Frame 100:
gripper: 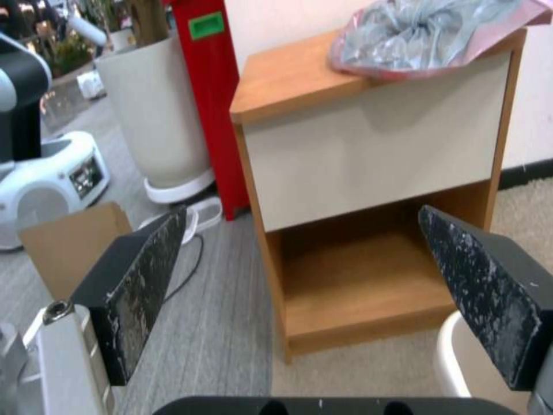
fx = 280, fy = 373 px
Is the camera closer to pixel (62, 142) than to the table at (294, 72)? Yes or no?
no
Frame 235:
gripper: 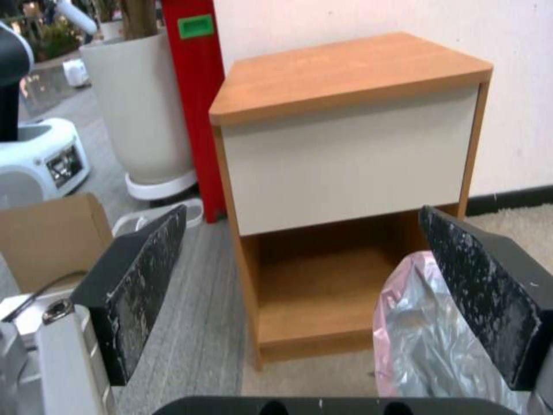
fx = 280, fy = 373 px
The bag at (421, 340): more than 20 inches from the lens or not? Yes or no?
no
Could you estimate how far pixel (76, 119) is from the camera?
99 inches
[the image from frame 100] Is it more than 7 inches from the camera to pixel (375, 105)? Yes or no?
yes
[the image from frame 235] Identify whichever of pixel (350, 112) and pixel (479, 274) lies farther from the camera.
pixel (350, 112)
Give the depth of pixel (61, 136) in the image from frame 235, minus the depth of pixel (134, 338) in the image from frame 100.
49 inches
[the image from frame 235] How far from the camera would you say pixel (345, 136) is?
16 inches
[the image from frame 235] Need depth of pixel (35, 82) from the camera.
165 inches
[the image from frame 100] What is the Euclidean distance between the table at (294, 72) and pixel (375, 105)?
6 inches
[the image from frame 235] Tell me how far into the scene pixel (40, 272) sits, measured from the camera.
34 inches
